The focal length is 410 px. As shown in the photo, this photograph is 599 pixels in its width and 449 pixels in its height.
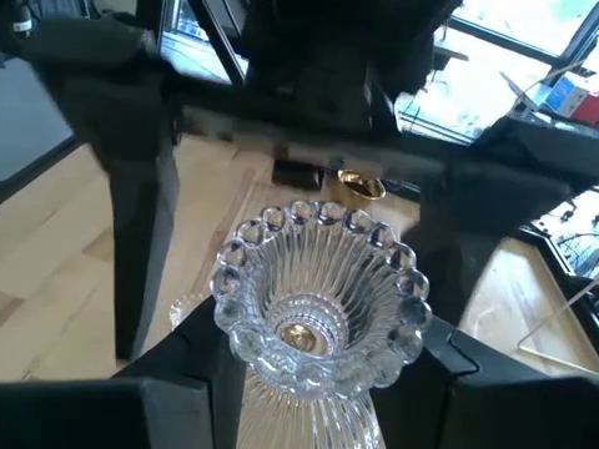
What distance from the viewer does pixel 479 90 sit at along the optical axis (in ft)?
10.78

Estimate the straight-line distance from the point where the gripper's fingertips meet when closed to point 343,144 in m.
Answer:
0.06

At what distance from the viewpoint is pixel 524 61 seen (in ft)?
10.64

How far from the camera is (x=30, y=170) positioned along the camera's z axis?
43.7 centimetres

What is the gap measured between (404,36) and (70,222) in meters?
0.39

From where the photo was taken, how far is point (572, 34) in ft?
10.44

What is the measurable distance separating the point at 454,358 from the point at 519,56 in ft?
12.50

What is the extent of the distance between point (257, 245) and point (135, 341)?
61 millimetres

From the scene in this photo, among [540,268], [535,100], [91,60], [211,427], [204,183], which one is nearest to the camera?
[211,427]

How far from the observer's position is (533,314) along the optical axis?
0.56m

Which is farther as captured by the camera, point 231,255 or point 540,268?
point 540,268

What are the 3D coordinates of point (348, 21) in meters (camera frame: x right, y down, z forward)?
(0.014, -0.060, 0.121)

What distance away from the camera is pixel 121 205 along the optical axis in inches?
4.45

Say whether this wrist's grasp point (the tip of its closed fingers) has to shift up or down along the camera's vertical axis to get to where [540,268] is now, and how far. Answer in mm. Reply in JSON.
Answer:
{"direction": "down", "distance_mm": 51}

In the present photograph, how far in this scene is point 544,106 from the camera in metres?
2.17

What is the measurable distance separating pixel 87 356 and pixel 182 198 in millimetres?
234

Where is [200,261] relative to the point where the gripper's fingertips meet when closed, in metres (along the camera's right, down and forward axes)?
(-0.108, 0.020, 0.314)

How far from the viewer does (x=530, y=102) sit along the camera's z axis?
2.27 metres

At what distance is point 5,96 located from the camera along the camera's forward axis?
6.339 ft

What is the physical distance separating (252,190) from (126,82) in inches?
17.67

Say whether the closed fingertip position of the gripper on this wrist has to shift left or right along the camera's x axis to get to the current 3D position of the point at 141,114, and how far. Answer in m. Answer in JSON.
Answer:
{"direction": "left", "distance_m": 0.047}

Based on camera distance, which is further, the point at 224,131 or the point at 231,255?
the point at 224,131

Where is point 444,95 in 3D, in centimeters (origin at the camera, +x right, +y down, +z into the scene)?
(115.5, -103.4, 332.4)

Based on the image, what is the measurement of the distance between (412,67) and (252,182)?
1.498ft

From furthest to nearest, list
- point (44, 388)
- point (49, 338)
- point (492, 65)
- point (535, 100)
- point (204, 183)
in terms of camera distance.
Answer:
1. point (492, 65)
2. point (535, 100)
3. point (204, 183)
4. point (49, 338)
5. point (44, 388)

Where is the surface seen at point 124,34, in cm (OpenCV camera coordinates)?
(-5.0, -5.4, 11.1)

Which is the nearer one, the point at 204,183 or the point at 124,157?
the point at 124,157
